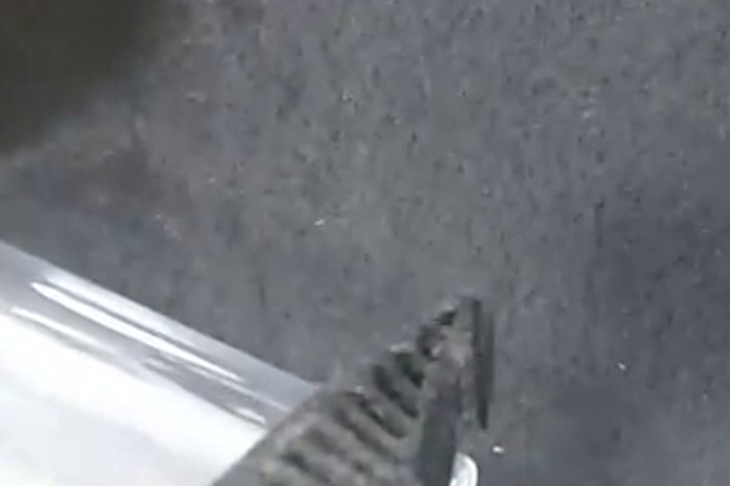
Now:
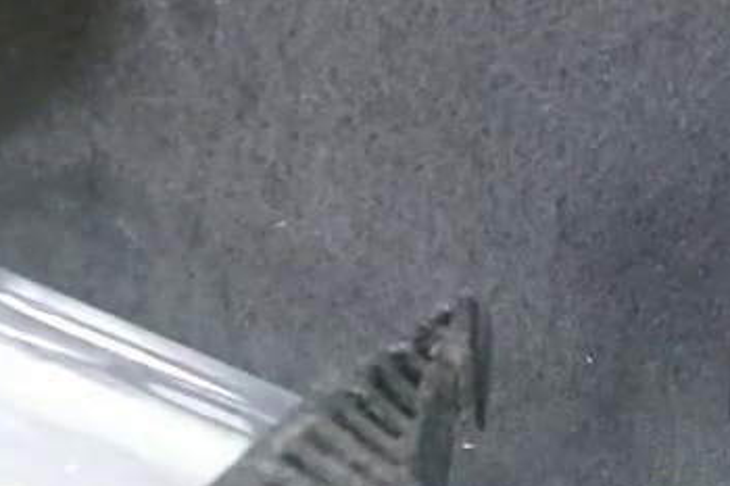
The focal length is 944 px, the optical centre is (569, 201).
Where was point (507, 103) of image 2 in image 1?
[549, 108]
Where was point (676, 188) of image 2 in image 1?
[714, 198]
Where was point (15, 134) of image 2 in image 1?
[58, 126]
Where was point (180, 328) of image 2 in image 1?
[215, 323]
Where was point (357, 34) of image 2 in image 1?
[402, 36]
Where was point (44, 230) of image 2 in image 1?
[83, 222]
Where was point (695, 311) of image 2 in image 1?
[729, 321]
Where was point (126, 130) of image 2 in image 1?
[168, 125]
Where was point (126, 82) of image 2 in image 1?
[170, 77]
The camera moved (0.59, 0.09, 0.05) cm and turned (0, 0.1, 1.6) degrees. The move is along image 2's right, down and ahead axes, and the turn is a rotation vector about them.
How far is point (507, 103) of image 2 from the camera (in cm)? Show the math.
Same point in image 1: (549, 108)
Lens distortion: small
Without the rotation = (549, 108) rotated by (0, -0.1, -1.6) degrees = (545, 109)
Parallax in x = 545 - 507 = 38 px
Pixels from centre = 545 - 569 = -24 px
Depth = (focal length * move right - pixels from centre * move ahead) / parallax = (944 * 0.59 - (-24) * 0.05) / 38 = (556.96 - (-1.2)) / 38 = 558.16 / 38 = 14.7 cm
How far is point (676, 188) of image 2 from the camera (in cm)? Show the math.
Same point in image 1: (714, 198)
Lens distortion: small
Without the rotation = (714, 198) rotated by (0, -0.1, -1.6) degrees = (712, 194)
Parallax in x = 712 - 676 = 36 px
Pixels from centre = 712 - 569 = 143 px
Depth = (focal length * move right - pixels from centre * move ahead) / parallax = (944 * 0.59 - 143 * 0.05) / 36 = (556.96 - 7.15) / 36 = 549.81 / 36 = 15.3 cm
